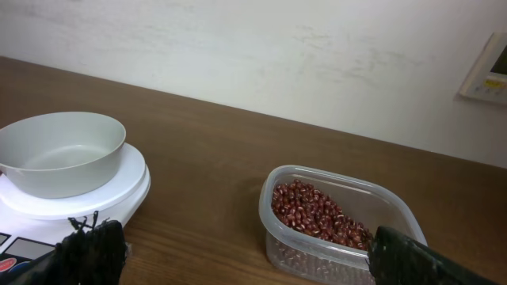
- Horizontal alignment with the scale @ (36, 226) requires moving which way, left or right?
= left
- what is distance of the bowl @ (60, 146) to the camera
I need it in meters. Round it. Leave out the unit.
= 0.32
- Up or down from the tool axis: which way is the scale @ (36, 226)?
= down
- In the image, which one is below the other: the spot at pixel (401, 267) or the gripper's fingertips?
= the spot at pixel (401, 267)
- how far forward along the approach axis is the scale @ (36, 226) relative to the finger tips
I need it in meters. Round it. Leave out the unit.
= 0.12
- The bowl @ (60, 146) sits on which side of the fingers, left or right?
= left
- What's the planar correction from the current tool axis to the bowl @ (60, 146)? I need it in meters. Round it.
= left 0.24, then down 0.07
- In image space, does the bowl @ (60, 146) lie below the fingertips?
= no
